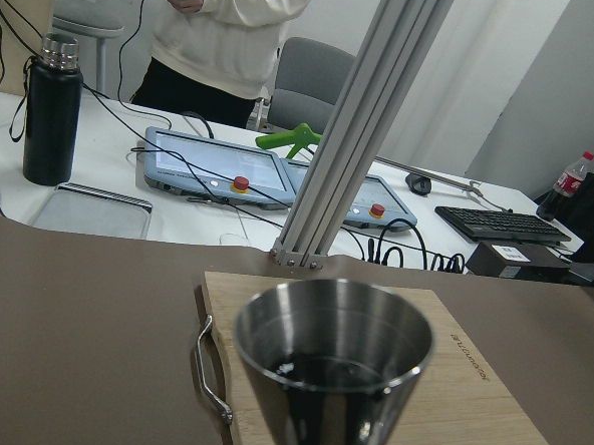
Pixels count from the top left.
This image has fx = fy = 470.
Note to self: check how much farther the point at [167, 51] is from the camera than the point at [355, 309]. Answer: 111.8 cm.
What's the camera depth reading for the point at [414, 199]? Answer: 126.2 cm.
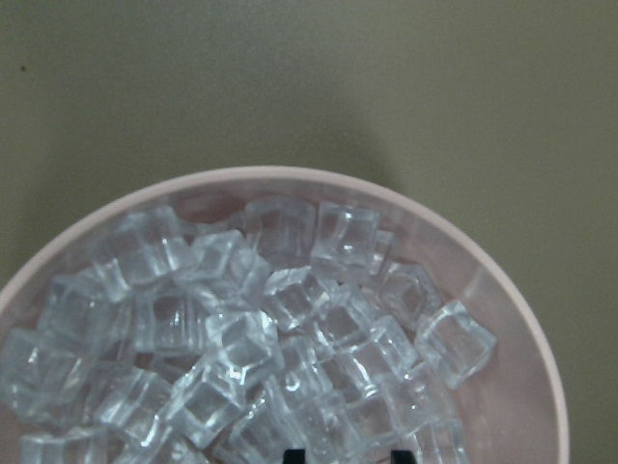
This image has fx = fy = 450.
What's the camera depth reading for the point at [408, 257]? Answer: 17.3 cm.
